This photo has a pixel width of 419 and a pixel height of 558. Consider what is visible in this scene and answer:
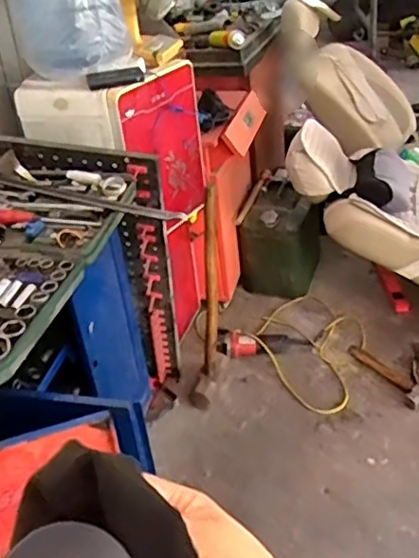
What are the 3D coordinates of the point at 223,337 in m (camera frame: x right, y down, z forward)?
(0.046, 0.190, 2.032)

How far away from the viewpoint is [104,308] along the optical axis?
1483 millimetres

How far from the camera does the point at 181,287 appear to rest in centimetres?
214.5

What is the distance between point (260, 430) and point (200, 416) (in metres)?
0.18

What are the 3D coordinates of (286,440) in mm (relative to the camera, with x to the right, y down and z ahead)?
(218, 448, 1755)

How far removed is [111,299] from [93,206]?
0.28 metres

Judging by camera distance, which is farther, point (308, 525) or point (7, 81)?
point (7, 81)

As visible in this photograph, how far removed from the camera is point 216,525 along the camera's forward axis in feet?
1.10

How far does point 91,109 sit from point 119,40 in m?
0.21

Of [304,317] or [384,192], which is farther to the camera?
[304,317]

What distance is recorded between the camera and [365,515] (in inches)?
60.57

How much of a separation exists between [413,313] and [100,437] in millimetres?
1377

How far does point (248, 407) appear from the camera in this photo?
1843 mm

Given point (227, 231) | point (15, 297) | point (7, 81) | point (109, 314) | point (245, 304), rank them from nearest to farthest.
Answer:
point (15, 297) → point (109, 314) → point (7, 81) → point (227, 231) → point (245, 304)

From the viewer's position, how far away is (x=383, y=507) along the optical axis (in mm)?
1547

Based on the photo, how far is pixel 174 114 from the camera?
5.596 ft

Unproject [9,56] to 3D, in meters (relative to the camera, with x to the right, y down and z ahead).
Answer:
(-0.588, -0.655, 1.744)

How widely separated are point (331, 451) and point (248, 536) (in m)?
1.43

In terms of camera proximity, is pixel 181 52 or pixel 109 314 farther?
pixel 181 52

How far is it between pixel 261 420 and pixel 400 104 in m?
1.66

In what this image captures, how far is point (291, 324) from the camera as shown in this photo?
212.8cm

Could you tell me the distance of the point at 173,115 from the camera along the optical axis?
1705mm

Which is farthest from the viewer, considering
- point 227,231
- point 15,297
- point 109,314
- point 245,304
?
point 245,304
